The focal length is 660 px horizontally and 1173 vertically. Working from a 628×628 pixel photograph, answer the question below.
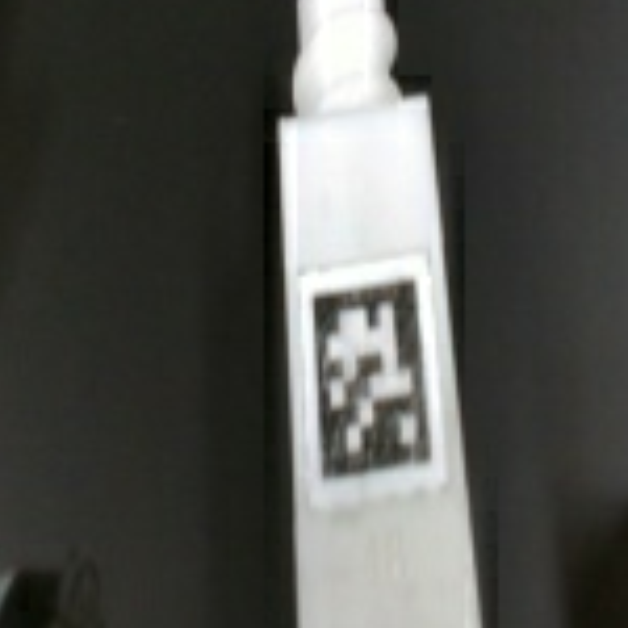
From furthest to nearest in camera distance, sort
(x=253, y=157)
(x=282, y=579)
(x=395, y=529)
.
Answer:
(x=253, y=157), (x=282, y=579), (x=395, y=529)

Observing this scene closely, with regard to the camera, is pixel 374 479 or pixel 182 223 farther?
pixel 182 223

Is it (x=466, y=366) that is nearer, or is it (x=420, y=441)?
(x=420, y=441)

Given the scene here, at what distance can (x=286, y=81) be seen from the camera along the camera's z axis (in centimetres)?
16.6

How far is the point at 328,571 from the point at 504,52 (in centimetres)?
9.3

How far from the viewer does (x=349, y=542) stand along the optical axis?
0.373 feet

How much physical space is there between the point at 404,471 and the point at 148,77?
0.092 meters

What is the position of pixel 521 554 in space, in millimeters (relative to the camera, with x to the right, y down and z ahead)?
(44, 29, 140)

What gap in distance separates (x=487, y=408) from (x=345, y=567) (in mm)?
49

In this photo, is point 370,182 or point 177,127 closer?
point 370,182

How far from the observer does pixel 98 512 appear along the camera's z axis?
14.6 cm

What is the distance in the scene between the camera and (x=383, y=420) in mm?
118

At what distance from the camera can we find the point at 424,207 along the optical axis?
12.6cm

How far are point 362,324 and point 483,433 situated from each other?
0.130ft

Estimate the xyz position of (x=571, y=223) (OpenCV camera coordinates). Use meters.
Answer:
(0.061, -0.012, 0.155)

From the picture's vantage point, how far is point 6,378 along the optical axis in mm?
153

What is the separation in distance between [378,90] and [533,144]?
46 mm

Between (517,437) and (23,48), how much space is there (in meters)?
0.133

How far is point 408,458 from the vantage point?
11.6 cm

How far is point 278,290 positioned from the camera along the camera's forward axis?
0.155 m

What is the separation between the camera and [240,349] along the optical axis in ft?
0.499

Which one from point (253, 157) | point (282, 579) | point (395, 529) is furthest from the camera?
point (253, 157)

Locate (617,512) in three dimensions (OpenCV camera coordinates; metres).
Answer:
(0.065, 0.024, 0.141)
